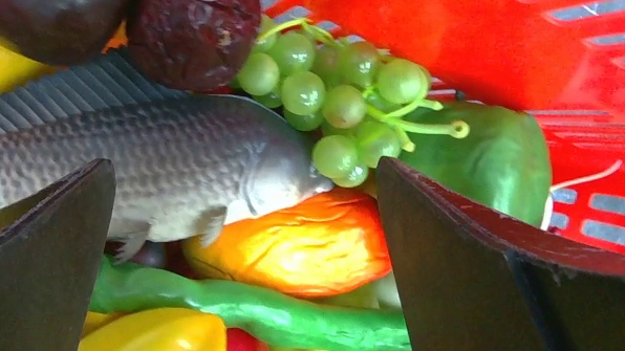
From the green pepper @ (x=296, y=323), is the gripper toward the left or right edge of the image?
left
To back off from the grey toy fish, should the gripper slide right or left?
right
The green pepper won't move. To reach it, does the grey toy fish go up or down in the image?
down
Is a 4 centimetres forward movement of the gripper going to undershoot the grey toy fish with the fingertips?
no
